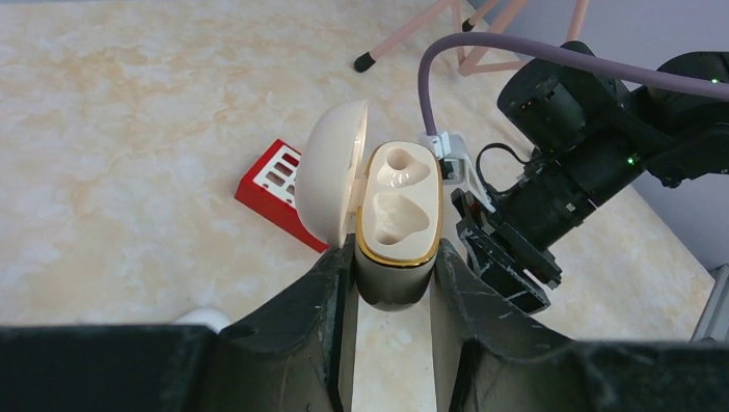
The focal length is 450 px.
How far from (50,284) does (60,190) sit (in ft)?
0.26

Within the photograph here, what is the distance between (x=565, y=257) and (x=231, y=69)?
47.1 centimetres

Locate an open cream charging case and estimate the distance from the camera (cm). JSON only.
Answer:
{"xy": [399, 220], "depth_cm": 11.6}

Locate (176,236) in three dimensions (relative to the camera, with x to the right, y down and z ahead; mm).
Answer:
(-155, 25, 381)

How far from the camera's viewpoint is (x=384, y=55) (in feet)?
2.09

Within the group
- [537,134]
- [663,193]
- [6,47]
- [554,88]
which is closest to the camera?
[554,88]

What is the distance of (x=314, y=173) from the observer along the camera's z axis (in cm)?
11.2

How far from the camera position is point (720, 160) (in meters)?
0.27

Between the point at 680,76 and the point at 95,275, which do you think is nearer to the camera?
the point at 680,76

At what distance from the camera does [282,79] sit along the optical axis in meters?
0.53

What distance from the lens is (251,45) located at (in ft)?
1.76

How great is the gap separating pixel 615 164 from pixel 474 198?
0.11 meters

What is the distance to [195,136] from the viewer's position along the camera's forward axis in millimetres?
438

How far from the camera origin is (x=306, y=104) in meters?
0.52

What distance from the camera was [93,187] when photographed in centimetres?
37.5

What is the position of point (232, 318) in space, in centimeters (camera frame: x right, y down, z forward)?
(-10.5, 8.9, 36.6)

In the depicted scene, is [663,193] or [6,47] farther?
[663,193]

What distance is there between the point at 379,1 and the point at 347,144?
0.67 m
